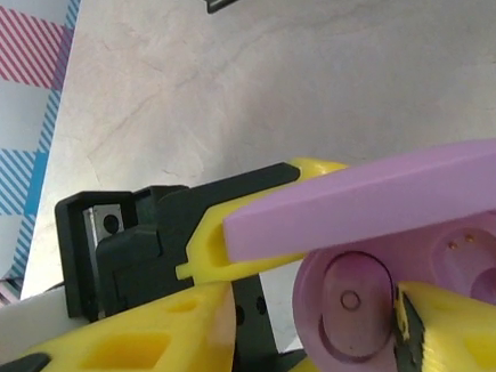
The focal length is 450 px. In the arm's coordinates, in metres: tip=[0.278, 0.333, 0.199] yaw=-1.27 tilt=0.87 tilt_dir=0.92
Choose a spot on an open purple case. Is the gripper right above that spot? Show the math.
Open purple case: at (449, 250)
Where the gripper would land: (327, 302)
Offset right in the image ≈ 0.024 m
Offset up in the image ≈ 0.010 m
Image right, in the arm's axes = (cos(yaw), sin(yaw)) = (cos(-1.27), sin(-1.27)) = (0.296, -0.955)
Image up, in the arm's axes = (-sin(yaw), cos(yaw)) = (0.955, 0.296)
Move = offset right × image right + offset up × image up = 0.024 × (0.296, -0.955) + 0.010 × (0.955, 0.296) = (0.017, -0.020) m
Target = tip + move = (0.278, 0.333) + (0.017, -0.020) = (0.295, 0.313) m
Distance to move = √(0.017² + (-0.020)²) = 0.026 m
Lined up (within 0.02 m)? 0.026 ≥ 0.02, so no
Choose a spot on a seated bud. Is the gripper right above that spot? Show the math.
Seated bud: at (347, 299)
Where the gripper would land: (327, 302)
Offset right in the image ≈ 0.005 m
Offset up in the image ≈ 0.000 m
Image right, in the arm's axes = (cos(yaw), sin(yaw)) = (cos(-1.27), sin(-1.27)) = (0.296, -0.955)
Image up, in the arm's axes = (-sin(yaw), cos(yaw)) = (0.955, 0.296)
Move = offset right × image right + offset up × image up = 0.005 × (0.296, -0.955) + 0.000 × (0.955, 0.296) = (0.001, -0.005) m
Target = tip + move = (0.278, 0.333) + (0.001, -0.005) = (0.279, 0.328) m
Distance to move = √(0.001² + (-0.005)²) = 0.005 m
Lined up (within 0.02 m)? 0.005 < 0.02, so yes
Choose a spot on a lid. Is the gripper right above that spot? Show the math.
Lid: at (392, 196)
Where the gripper would land: (327, 302)
Offset right in the image ≈ 0.029 m
Offset up in the image ≈ 0.019 m
Image right, in the arm's axes = (cos(yaw), sin(yaw)) = (cos(-1.27), sin(-1.27)) = (0.296, -0.955)
Image up, in the arm's axes = (-sin(yaw), cos(yaw)) = (0.955, 0.296)
Move = offset right × image right + offset up × image up = 0.029 × (0.296, -0.955) + 0.019 × (0.955, 0.296) = (0.027, -0.022) m
Target = tip + move = (0.278, 0.333) + (0.027, -0.022) = (0.305, 0.311) m
Distance to move = √(0.027² + (-0.022)²) = 0.035 m
Lined up (within 0.02 m)? 0.035 ≥ 0.02, so no
